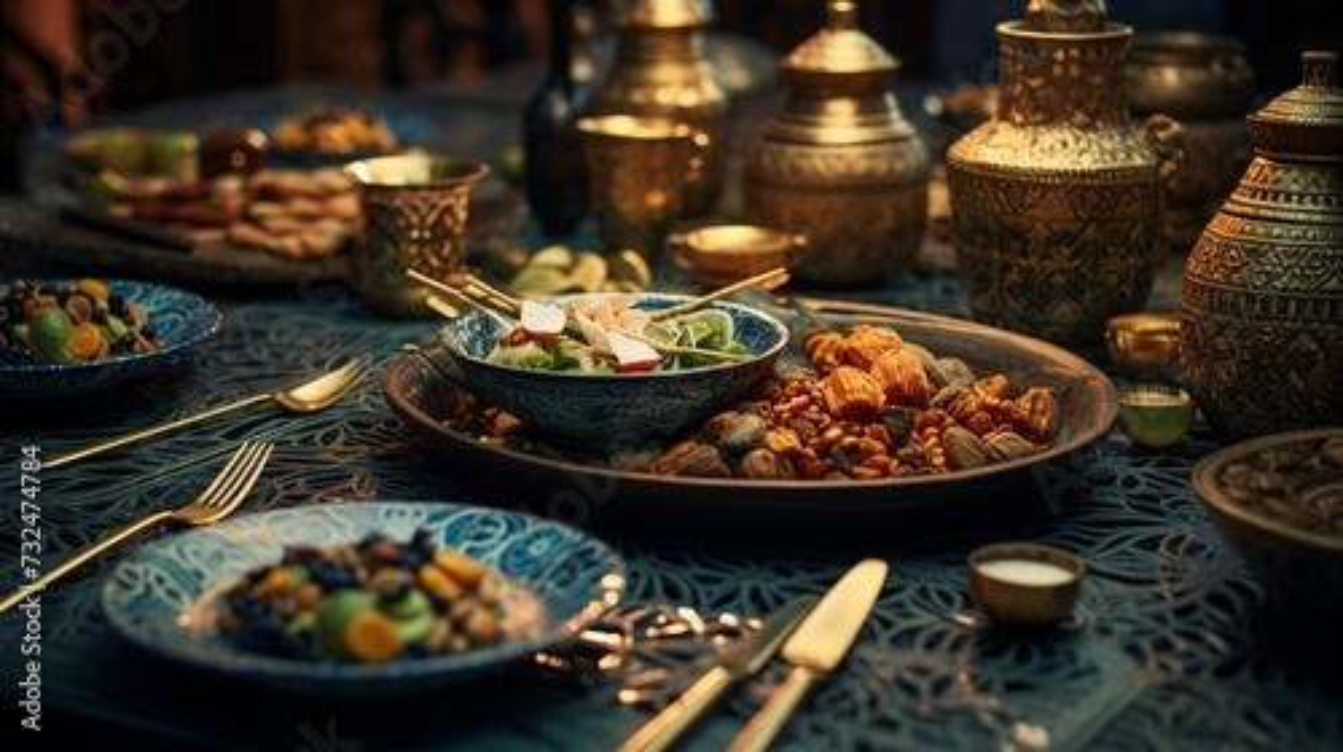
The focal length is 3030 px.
What's the z-distance of the plate of fruit at (361, 597) from the camera? 1.26 m
So how far is the ornate brass pot at (1201, 116) from the ceramic plate with pattern at (785, 500)? 0.66 m
Work out how far the gold spoon at (283, 398) is from the plate of fruit at (361, 597). 0.42 m
